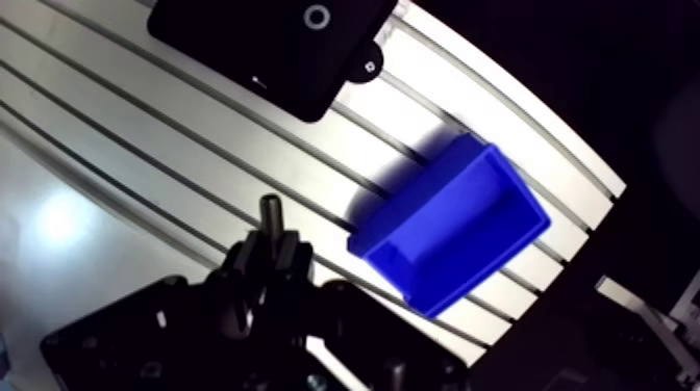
Does the camera see pixel (444, 171) at a greater distance than the blue bin at (459, 224)? (Y/N)

N

What's the additional depth of pixel (689, 202) compared with pixel (166, 120)?

~493 millimetres

Are the camera and pixel (516, 100) separated by more than 500 millimetres? (Y/N)

N

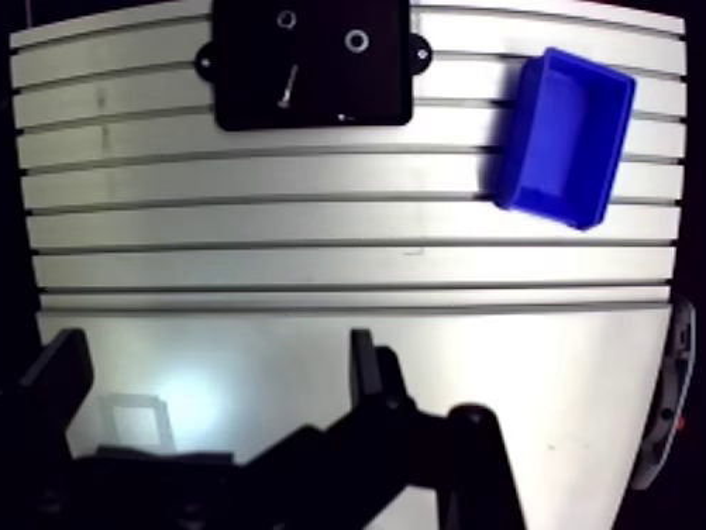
Does the camera see pixel (617, 432) at a greater distance than the black tray at (245, 95)? (Y/N)

Y

Are the camera and pixel (330, 412) separated by more than 1000 millimetres? (Y/N)

N

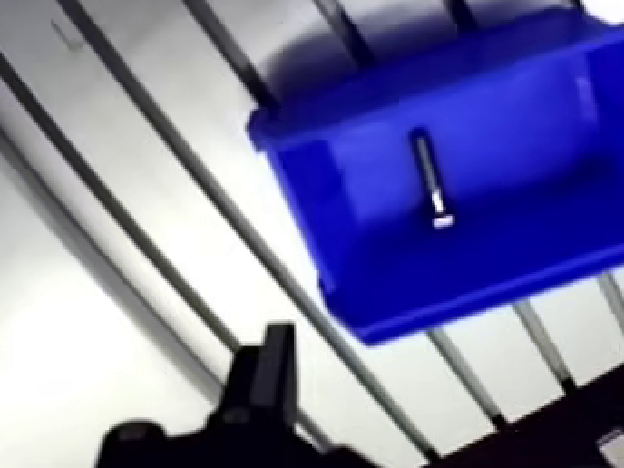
Does the camera see pixel (2, 369) at a greater distance than the silver bolt at (429, 180)? (Y/N)

Y

Are the camera and the blue bin at (312, 180) separated by more than 140 millimetres? (Y/N)

Y

